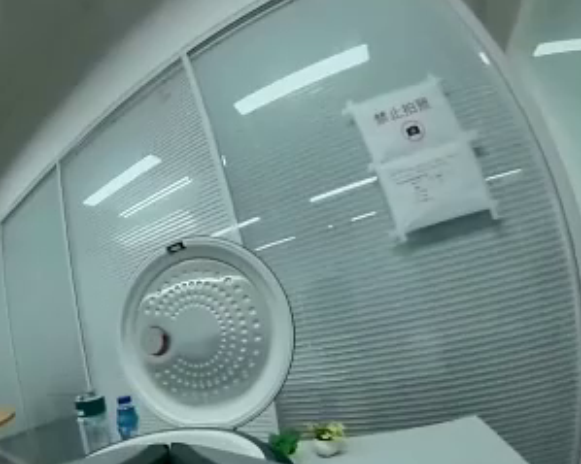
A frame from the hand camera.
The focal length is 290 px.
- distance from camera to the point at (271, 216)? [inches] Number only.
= 44.0
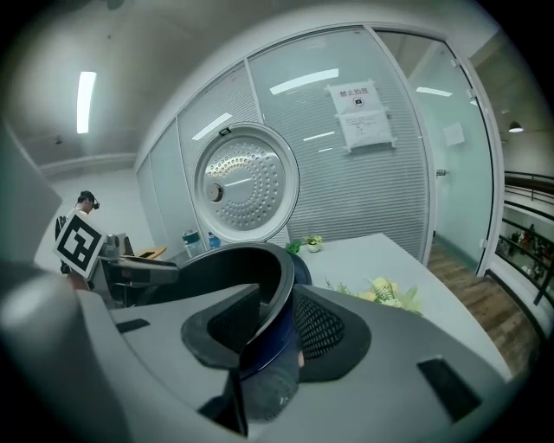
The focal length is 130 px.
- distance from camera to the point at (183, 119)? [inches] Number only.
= 44.9
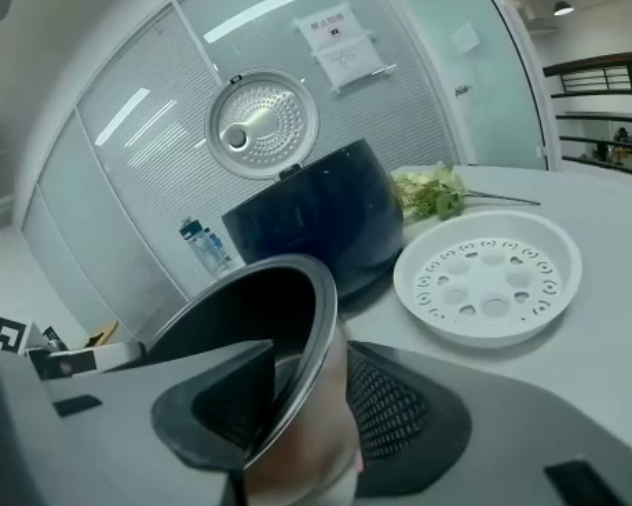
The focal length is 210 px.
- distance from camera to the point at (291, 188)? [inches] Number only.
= 8.6
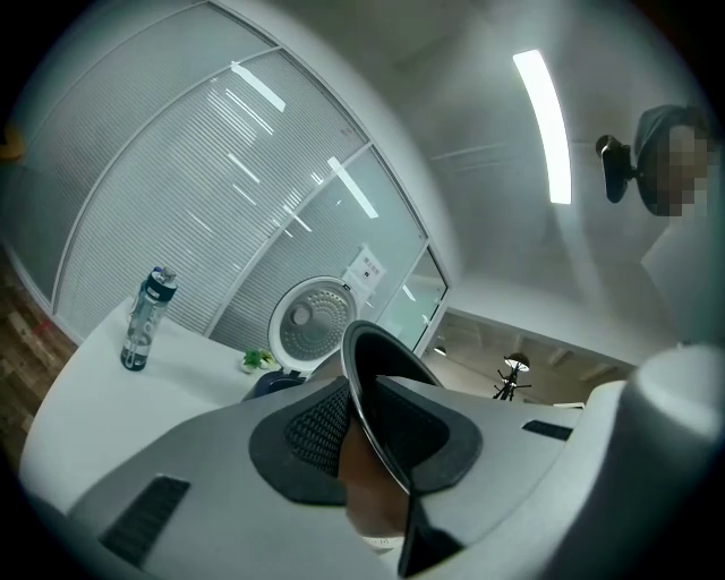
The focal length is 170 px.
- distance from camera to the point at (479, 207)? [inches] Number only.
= 68.7
